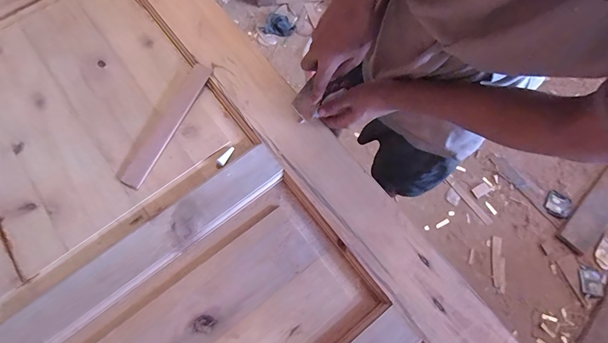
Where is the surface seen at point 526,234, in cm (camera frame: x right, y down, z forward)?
(89.5, 25.4, 136.4)

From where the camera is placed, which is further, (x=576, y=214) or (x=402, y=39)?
(x=576, y=214)

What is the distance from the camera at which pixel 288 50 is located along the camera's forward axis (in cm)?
162.9

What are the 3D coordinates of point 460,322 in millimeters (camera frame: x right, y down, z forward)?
(212, 205, 456)

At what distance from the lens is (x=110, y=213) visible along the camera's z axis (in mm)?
493

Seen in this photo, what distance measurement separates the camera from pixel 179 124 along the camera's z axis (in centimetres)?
53.7

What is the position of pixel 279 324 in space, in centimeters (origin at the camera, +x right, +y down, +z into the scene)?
(-3.6, 21.2, 45.6)

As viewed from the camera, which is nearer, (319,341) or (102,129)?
(319,341)

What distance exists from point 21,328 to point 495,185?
1.549 m

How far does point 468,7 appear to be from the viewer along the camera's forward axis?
0.293 meters

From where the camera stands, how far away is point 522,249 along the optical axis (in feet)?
4.412

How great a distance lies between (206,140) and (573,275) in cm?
151.2

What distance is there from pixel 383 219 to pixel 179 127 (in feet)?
1.170

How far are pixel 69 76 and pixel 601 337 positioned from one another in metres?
1.806

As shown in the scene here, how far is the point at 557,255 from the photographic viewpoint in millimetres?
1343

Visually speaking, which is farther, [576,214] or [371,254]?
[576,214]

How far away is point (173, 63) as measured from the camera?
0.574 meters

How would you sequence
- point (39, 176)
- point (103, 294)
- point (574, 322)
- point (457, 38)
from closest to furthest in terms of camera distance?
point (457, 38)
point (103, 294)
point (39, 176)
point (574, 322)

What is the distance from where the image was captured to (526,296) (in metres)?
1.276

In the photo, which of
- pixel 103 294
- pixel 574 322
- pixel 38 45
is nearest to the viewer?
pixel 103 294

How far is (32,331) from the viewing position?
42.9 cm

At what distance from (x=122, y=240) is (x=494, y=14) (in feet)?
1.693

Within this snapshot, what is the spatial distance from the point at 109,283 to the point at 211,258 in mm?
143
